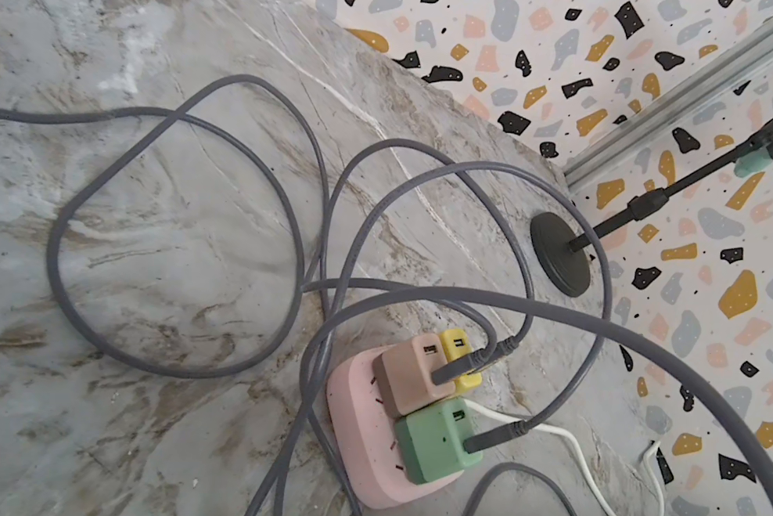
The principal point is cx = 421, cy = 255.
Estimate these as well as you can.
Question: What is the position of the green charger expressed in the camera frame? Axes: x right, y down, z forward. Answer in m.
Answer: (0.011, 0.088, 0.324)

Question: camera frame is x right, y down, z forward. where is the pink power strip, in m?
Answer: (-0.039, 0.072, 0.337)

